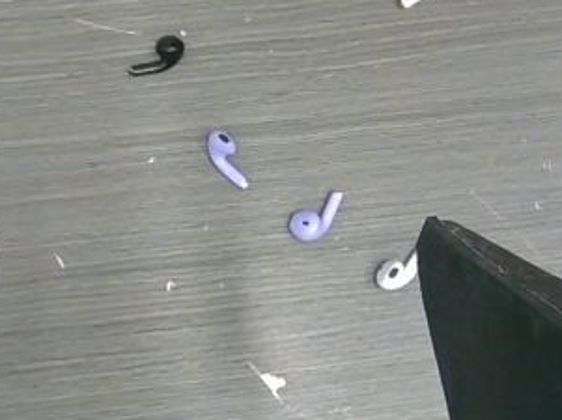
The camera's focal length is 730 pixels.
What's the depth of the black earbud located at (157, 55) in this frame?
385 mm.

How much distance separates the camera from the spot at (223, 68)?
389 mm.

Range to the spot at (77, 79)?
379 mm.

